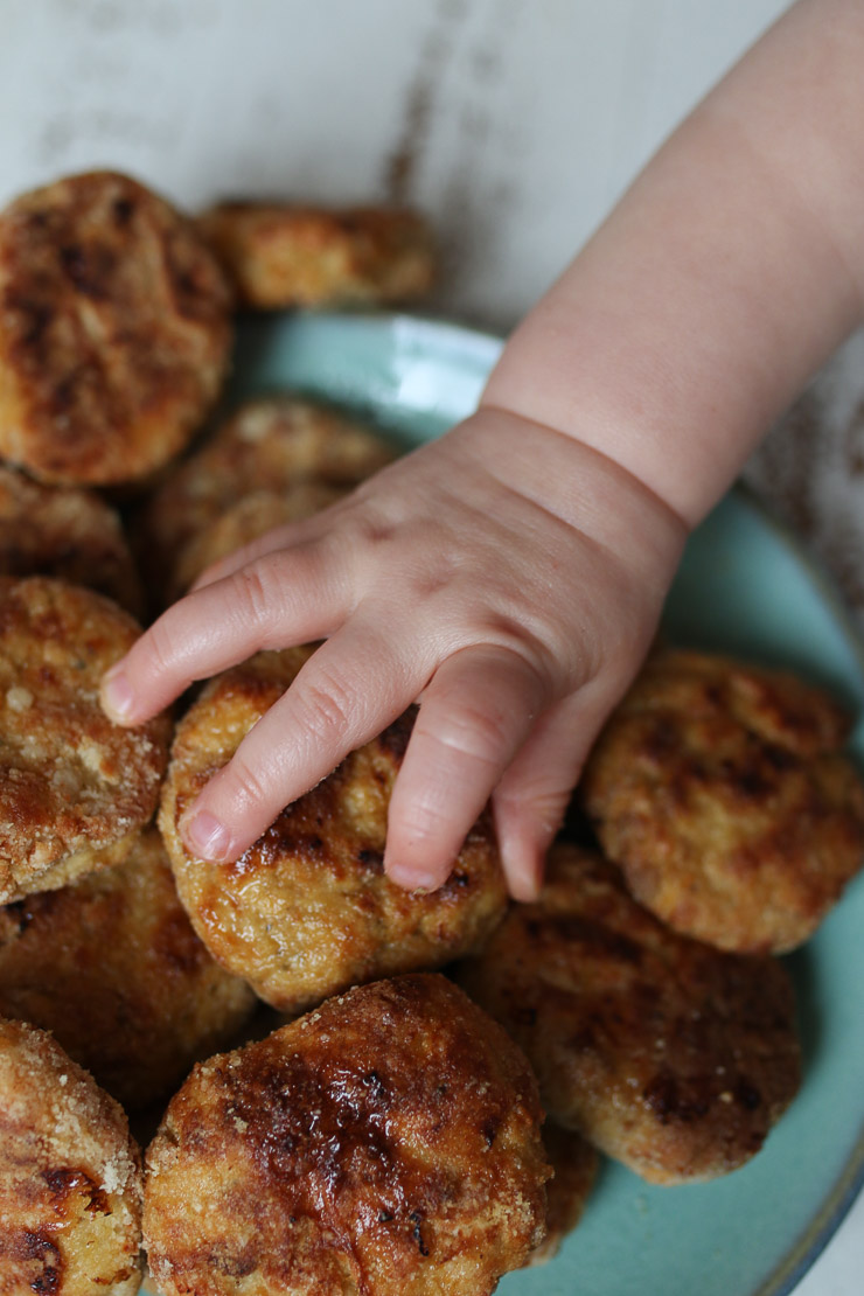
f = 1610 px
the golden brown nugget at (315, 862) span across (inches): 2.0
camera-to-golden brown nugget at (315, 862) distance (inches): 9.2
